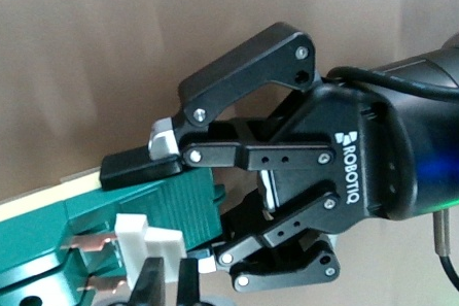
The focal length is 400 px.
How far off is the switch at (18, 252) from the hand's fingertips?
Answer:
0.060 m in a straight line.
